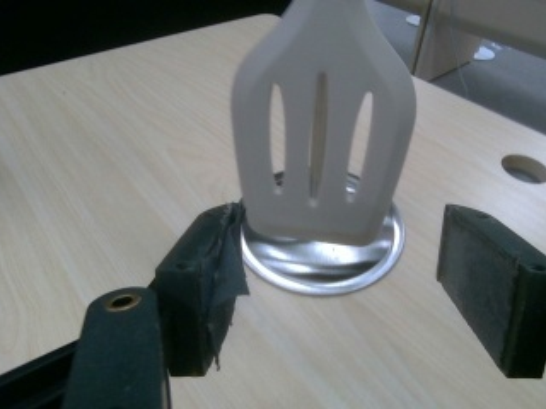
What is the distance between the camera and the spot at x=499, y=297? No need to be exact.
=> It's roughly 7 centimeters from the lens.
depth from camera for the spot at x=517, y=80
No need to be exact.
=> Approximately 190 centimeters.
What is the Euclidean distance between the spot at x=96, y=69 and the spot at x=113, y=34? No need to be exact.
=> Best guess: 13 centimeters.
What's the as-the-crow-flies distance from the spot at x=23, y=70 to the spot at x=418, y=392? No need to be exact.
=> Looks like 68 centimeters.
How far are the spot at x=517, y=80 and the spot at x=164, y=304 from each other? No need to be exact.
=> It's about 238 centimeters.
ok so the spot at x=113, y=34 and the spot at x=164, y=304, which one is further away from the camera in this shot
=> Looks like the spot at x=113, y=34.
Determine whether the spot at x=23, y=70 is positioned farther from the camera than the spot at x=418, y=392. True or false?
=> True.
